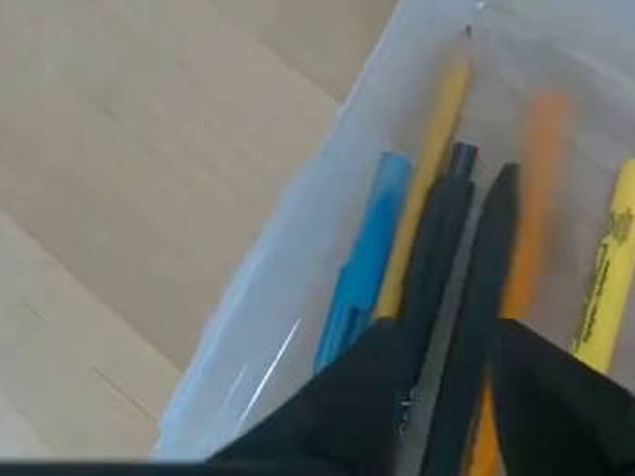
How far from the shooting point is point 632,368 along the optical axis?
14.1 cm

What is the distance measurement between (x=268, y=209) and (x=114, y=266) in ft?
0.17

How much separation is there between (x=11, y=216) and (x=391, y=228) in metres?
0.13

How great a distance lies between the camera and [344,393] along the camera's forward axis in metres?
0.07

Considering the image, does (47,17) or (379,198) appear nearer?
(379,198)

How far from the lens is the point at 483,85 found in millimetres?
153

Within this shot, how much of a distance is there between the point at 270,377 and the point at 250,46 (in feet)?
0.31

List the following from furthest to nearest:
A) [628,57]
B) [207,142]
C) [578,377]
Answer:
[207,142]
[628,57]
[578,377]

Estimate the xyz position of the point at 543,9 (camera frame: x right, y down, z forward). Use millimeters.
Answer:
(59, -60, 148)

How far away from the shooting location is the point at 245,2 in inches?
6.87

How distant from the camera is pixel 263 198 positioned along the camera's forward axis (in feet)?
0.57

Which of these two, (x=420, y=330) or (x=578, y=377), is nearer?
(x=578, y=377)

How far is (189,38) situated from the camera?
0.18 meters

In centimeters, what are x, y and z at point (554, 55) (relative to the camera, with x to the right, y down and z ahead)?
(6.2, -4.8, 14.8)

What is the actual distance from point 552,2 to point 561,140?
3.6 cm

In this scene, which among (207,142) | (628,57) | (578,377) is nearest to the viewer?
(578,377)

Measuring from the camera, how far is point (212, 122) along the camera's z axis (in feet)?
0.58

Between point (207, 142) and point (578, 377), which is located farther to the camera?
point (207, 142)

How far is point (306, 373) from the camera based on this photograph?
16.9 cm

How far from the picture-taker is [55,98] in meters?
0.19

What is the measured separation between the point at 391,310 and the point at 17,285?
0.12 meters

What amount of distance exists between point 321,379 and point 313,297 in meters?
0.09

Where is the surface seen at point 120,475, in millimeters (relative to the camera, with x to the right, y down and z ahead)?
(-11, 14, 35)
